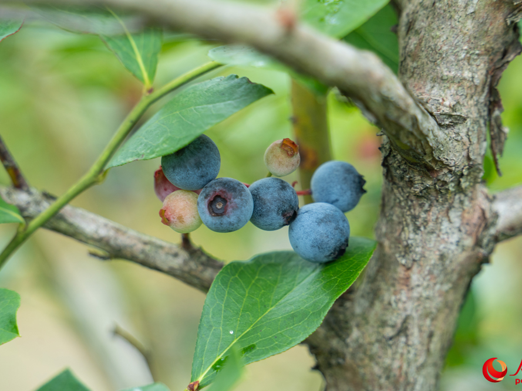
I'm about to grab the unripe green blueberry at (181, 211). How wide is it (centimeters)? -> 1.0cm
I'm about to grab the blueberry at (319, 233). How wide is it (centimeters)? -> 1.5cm
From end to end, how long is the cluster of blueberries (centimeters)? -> 4.8cm
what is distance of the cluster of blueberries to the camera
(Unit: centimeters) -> 12.6cm
